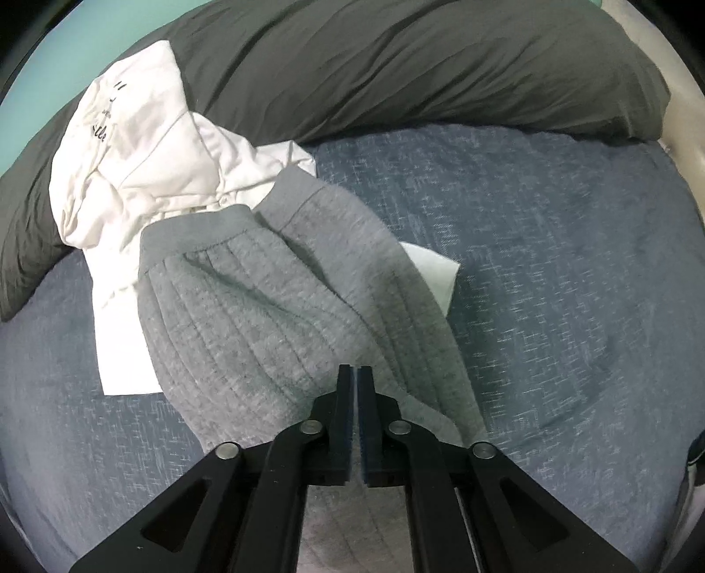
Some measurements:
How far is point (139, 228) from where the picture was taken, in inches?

Approximately 8.1 inches

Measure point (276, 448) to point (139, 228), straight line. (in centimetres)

Approximately 26.9 centimetres

